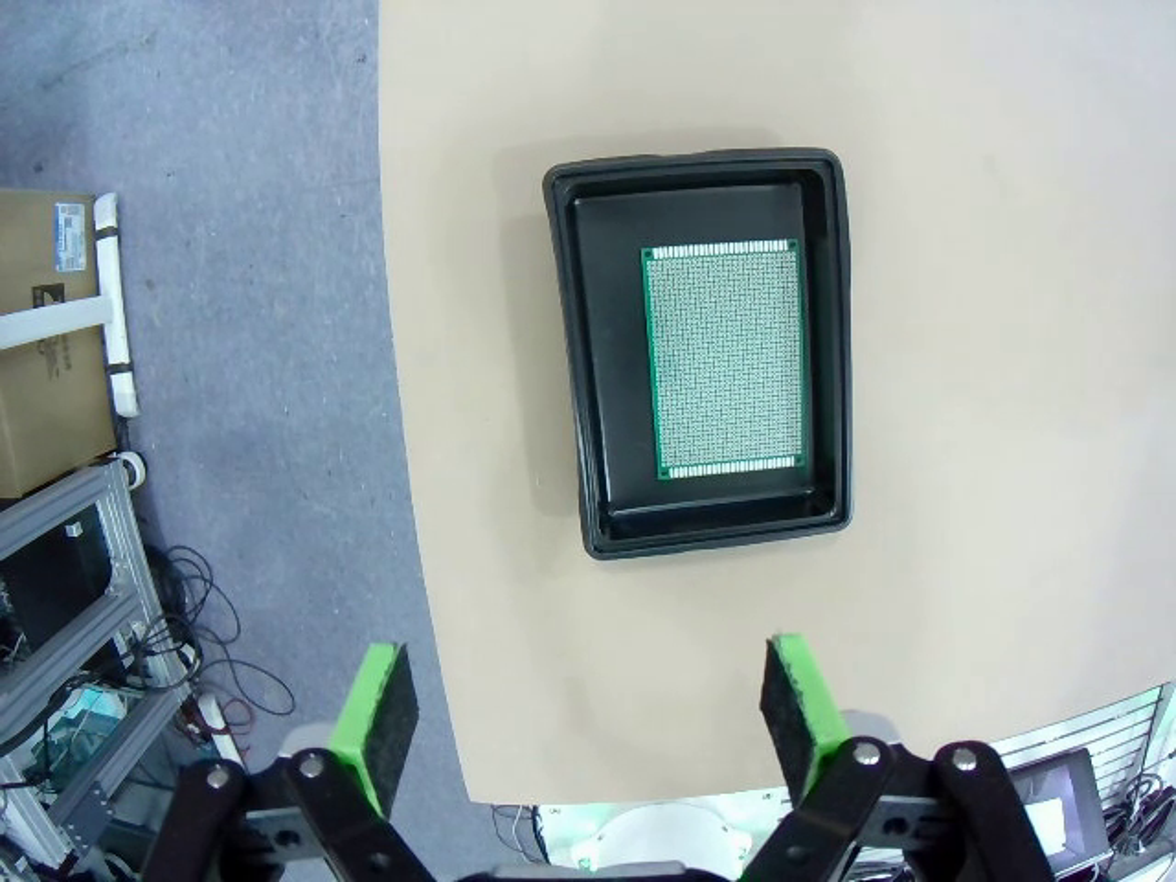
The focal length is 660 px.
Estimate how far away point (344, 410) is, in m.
1.23
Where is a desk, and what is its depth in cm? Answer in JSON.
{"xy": [993, 221], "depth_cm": 30.8}
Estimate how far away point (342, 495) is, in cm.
128.1
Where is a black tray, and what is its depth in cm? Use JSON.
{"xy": [612, 368], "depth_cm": 33.0}
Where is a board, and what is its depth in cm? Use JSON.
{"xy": [726, 361], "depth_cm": 32.9}
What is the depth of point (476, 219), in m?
0.31
